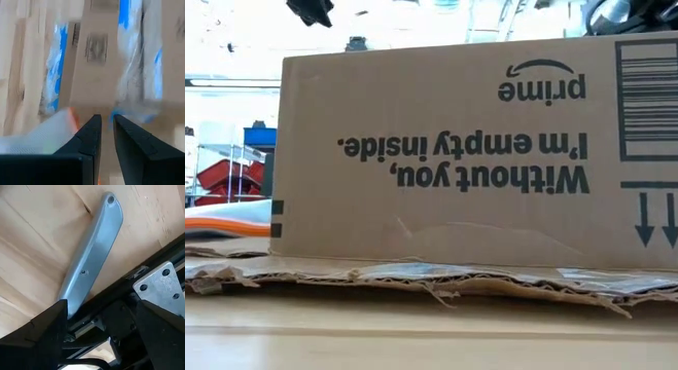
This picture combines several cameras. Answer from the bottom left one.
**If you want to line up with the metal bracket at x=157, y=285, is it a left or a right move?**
Right.

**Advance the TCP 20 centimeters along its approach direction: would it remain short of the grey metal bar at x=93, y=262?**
No.

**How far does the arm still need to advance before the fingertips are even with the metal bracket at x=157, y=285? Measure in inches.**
Roughly 3.5 inches.

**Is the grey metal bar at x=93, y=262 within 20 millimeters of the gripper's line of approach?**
Yes.

